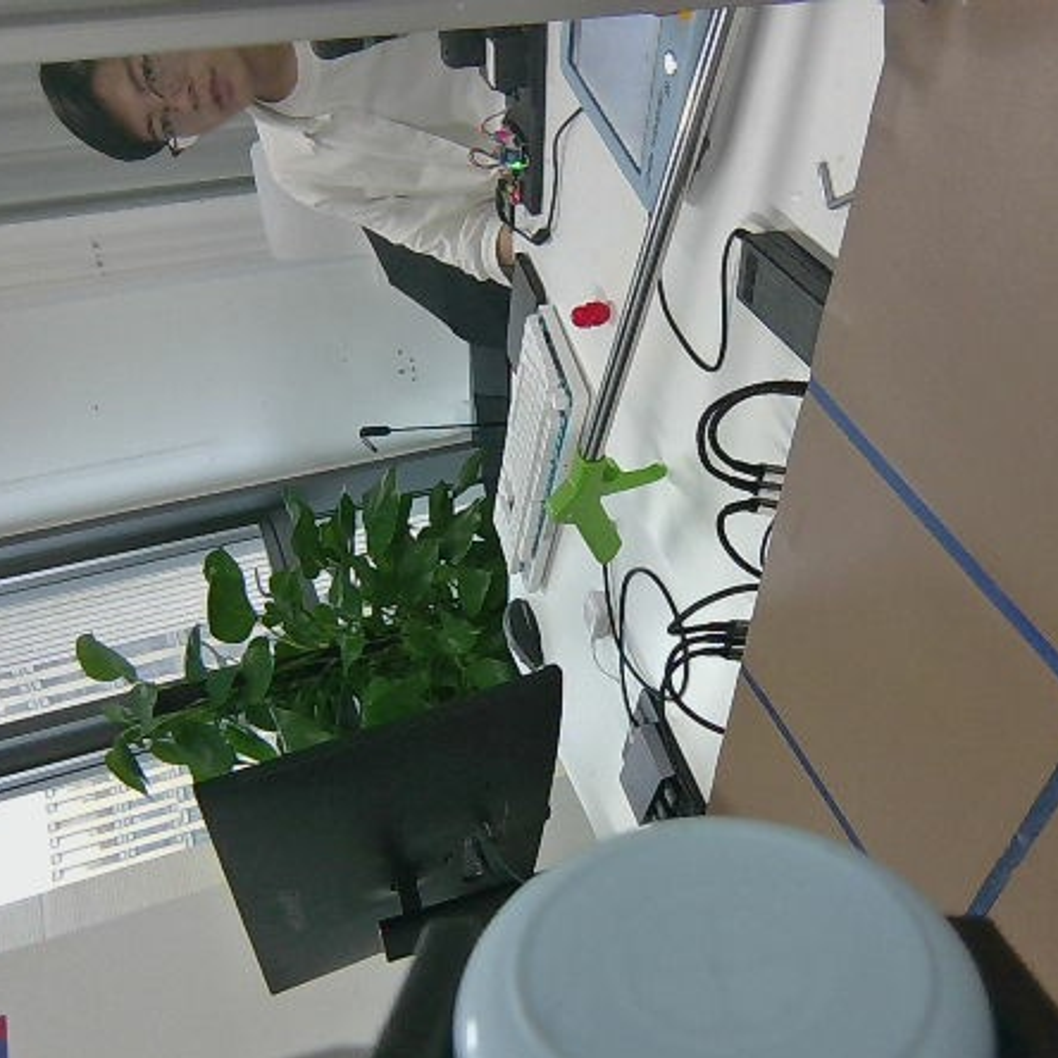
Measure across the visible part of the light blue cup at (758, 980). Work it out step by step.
True size ≈ 5.7 cm
Edges: (463, 980), (978, 980)
Size in the image = 978 - 463 = 515 px
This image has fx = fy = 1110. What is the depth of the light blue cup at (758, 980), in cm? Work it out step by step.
Distance = focal length × true size / size in the image = 1110 × 5.7 / 515 = 12.3 cm
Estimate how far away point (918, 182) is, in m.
0.482
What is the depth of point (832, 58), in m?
0.638
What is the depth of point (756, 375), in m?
0.810
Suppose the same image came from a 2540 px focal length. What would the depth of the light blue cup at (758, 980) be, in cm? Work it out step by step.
Distance = focal length × true size / size in the image = 2540 × 5.7 / 515 = 28.1 cm
